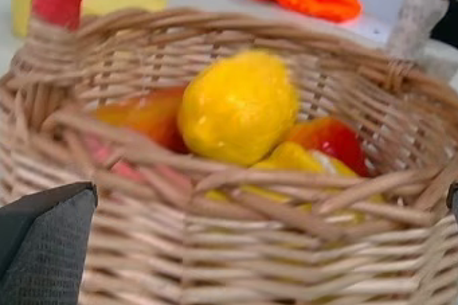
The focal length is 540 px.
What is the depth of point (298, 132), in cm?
27.4
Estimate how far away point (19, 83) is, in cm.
16.5
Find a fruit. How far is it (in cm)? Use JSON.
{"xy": [242, 102], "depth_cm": 23.4}
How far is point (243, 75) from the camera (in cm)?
23.9
